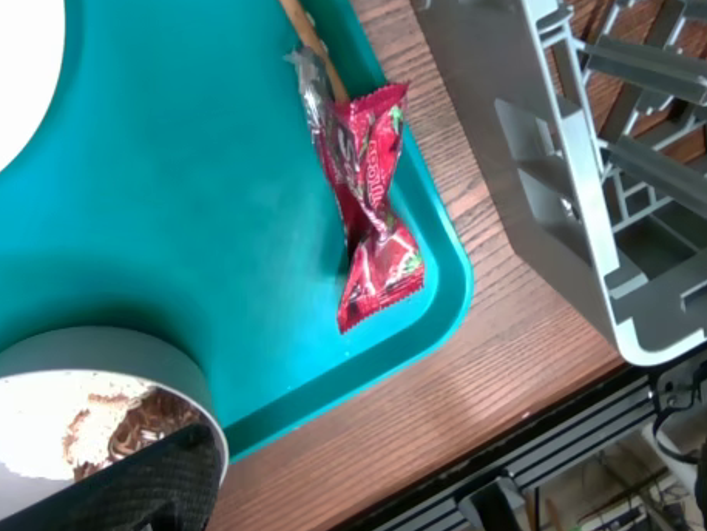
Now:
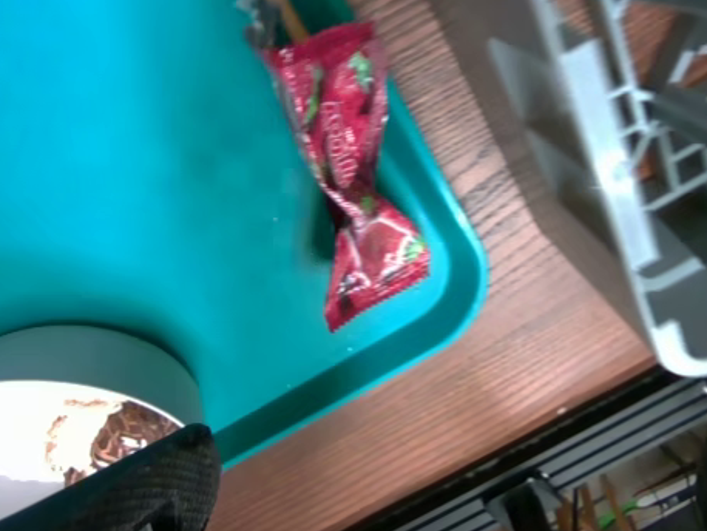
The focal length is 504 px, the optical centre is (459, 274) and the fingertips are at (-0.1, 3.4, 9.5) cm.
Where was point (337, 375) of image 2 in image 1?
[334, 378]
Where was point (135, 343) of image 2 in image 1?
[150, 341]
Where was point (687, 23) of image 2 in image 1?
[636, 91]
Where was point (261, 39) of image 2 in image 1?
[322, 90]
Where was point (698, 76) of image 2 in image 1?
[642, 130]
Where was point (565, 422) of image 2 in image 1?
[529, 425]
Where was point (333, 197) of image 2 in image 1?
[369, 215]
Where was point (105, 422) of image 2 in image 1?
[125, 416]
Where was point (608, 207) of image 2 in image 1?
[587, 229]
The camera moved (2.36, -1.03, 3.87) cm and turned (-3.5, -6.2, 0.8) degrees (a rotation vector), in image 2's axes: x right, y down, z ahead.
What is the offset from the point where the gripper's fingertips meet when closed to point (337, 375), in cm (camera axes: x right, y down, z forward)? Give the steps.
Same point in image 1: (334, 378)
Lens distortion: small
Corrected for the turn = (334, 378) rotated by (3.5, 6.2, -0.8) degrees = (393, 346)
Parallax in x = 393 - 337 = 56 px
Pixels from centre = 393 - 459 = -66 px
Depth = (focal length * move right - pixels from centre * move ahead) / parallax = (504 * 2.36 - (-66) * 3.87) / 56 = (1189.44 - (-255.42)) / 56 = 1444.86 / 56 = 25.8 cm
Right of the camera = (x - centre x) * depth / focal length = (337 - 459) * 25.8 / 504 = -6.2 cm
Down from the camera = (y - centre y) * depth / focal length = (375 - 274) * 25.8 / 504 = 5.2 cm
Offset = (right, down, depth) - fingertips = (-6.2, 5.2, 25.8) - (-0.1, 3.4, 9.5) = (-6.1, 1.8, 16.3) cm
Would closing now pinch that exact spot? no
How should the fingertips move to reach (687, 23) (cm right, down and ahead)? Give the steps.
Same point in image 1: (636, 91)
Lens distortion: small
Corrected for the turn = (636, 91) rotated by (3.5, 6.2, -0.8) degrees = (702, 43)
Parallax in y = 43 - 23 = 20 px
Pixels from centre = 43 - 274 = -231 px
Depth = (focal length * move down - pixels from centre * move ahead) / parallax = (504 * (-1.03) - (-231) * 3.87) / 20 = (-519.12 - (-893.97)) / 20 = 374.85 / 20 = 18.7 cm
Right of the camera: about 8.6 cm
Down from the camera: about -9.4 cm
Offset = (right, down, depth) - fingertips = (8.6, -9.4, 18.7) - (-0.1, 3.4, 9.5) = (8.7, -12.8, 9.2) cm
Would closing now pinch that exact spot? no
